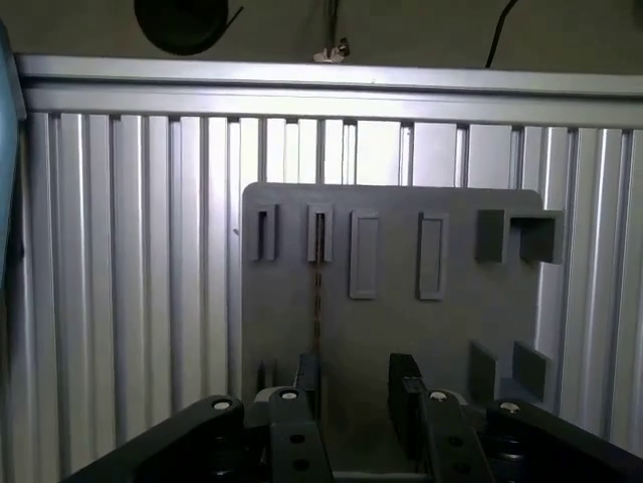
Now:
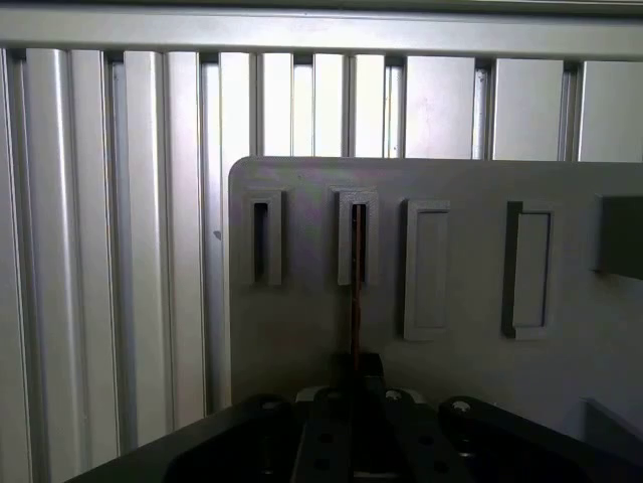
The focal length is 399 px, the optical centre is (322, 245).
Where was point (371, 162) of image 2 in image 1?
[331, 187]
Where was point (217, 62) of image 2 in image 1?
[238, 124]
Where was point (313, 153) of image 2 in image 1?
[298, 181]
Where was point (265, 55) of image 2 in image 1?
[268, 120]
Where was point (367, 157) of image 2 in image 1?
[330, 184]
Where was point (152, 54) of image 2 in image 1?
[197, 118]
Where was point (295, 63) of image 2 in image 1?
[287, 124]
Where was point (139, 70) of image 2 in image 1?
[189, 128]
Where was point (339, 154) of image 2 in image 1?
[313, 182]
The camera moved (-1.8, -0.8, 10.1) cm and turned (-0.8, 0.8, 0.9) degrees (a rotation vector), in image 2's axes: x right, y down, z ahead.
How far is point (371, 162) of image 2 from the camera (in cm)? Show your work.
Match in image 1: (331, 187)
Lens distortion: small
Without the rotation = (331, 187) rotated by (0.8, -0.8, -0.9) degrees = (324, 181)
Disparity in x = 324 - 371 = -47 px
Pixels from centre = 324 - 322 = 2 px
Depth = (focal length * move right - pixels from centre * move ahead) / disparity = (399 * (-1.8) - 2 * 10.1) / (-47) = (-718.2 - 20.2) / (-47) = -738.4 / (-47) = 15.7 cm
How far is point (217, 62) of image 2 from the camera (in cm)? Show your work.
Match in image 1: (238, 124)
Lens distortion: small
Without the rotation = (238, 124) rotated by (0.8, -0.8, -0.9) degrees = (230, 119)
Disparity in y = 119 - 62 = 57 px
Pixels from centre = 119 - 245 = -126 px
Depth = (focal length * move down - pixels from centre * move ahead) / disparity = (399 * (-0.8) - (-126) * 10.1) / 57 = (-319.2 - (-1272.6)) / 57 = 953.4 / 57 = 16.7 cm
